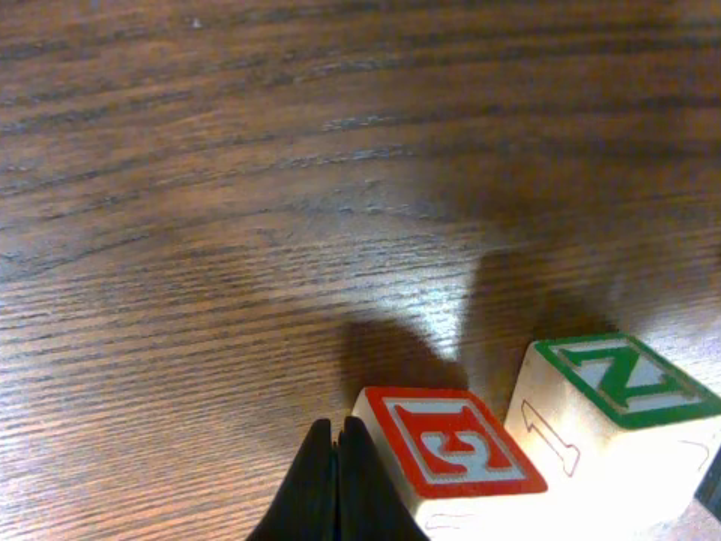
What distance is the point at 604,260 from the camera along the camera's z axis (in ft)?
0.363

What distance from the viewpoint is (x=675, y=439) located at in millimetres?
96

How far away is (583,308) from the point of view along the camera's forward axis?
0.378ft

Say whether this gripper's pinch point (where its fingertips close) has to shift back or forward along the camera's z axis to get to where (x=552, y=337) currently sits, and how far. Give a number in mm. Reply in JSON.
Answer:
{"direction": "forward", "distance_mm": 21}

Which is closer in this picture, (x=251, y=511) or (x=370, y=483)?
(x=370, y=483)

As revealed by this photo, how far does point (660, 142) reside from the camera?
0.101 m

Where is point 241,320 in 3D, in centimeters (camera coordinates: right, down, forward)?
(-2.2, 0.9, 8.9)

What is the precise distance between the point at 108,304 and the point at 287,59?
4.9 cm

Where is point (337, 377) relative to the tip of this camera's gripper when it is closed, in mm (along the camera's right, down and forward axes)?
(0, -12, 7)

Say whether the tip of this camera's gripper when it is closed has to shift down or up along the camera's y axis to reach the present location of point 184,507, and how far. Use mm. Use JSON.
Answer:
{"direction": "down", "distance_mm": 18}

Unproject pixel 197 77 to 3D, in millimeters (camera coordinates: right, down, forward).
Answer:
(-24, -28, 69)

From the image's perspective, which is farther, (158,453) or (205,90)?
(158,453)

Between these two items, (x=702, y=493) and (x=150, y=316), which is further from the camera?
(x=702, y=493)

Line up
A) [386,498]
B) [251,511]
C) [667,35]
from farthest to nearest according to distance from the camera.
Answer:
[251,511] → [667,35] → [386,498]

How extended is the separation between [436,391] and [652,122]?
70 millimetres

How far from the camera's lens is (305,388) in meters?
0.100

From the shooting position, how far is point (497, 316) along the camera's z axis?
4.25 inches

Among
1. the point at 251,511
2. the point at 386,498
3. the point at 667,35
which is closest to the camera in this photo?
the point at 386,498

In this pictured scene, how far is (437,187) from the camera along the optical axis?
89 mm

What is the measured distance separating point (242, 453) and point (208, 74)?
0.247 feet

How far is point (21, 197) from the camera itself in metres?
0.069

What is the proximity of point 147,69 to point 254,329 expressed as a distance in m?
0.047

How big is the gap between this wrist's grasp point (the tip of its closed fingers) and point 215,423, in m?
0.025

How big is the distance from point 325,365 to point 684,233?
8.8cm

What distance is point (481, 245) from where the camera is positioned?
0.098 m

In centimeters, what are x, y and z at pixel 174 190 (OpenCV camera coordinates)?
(-2.9, -1.3, 7.5)

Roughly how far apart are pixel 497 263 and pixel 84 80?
7.9cm
